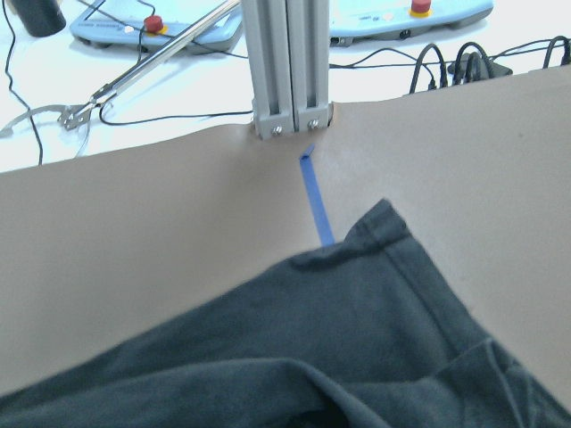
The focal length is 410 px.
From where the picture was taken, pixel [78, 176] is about 36.2cm away.
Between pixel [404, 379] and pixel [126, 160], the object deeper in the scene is pixel [126, 160].
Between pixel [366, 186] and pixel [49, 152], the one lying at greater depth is pixel [49, 152].
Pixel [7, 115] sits 60.8cm from the camera.
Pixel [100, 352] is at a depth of 26.3cm.
